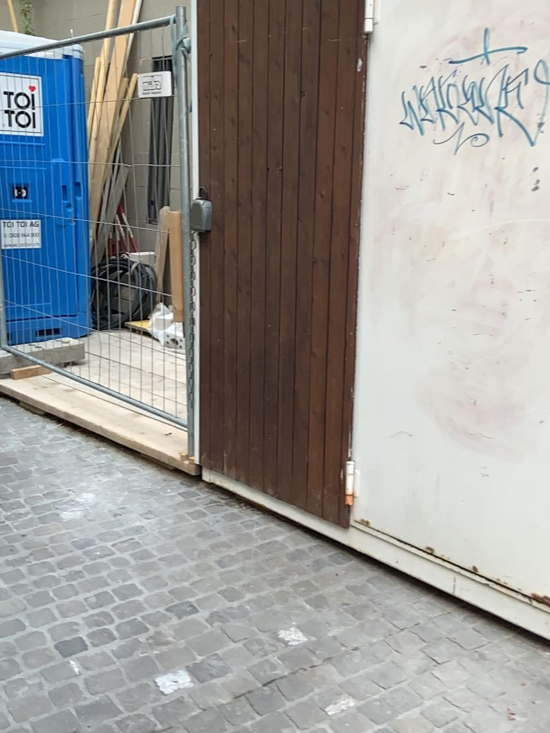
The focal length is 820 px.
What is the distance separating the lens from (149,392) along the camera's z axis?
4.74 m

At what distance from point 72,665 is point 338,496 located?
113cm

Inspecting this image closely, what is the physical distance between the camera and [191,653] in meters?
2.55

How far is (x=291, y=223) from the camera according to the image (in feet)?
10.2

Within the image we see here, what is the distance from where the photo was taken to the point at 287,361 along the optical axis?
10.6ft

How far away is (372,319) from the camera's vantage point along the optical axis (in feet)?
9.46

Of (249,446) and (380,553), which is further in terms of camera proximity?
(249,446)

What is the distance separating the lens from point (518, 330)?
245 cm

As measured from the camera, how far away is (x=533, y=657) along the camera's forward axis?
2525 millimetres

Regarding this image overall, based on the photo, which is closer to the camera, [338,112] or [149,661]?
[149,661]

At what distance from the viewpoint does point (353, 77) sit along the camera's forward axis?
278 centimetres

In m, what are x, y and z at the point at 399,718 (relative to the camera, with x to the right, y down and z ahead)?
(0.34, 0.97, 2.25)

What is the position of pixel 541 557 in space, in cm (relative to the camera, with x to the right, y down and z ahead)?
(82, 59, 252)

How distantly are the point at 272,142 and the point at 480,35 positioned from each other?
96cm

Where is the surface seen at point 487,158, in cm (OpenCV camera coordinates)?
(64, -63, 243)

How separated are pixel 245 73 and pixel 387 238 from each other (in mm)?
951

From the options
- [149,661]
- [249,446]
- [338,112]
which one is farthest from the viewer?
[249,446]

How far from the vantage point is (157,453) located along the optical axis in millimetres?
4119

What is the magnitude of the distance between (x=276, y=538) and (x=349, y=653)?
0.84 meters

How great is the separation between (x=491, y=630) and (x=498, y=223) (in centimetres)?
132

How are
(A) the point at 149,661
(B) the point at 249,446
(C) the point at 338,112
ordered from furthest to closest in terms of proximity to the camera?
(B) the point at 249,446, (C) the point at 338,112, (A) the point at 149,661

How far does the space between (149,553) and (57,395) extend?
197cm
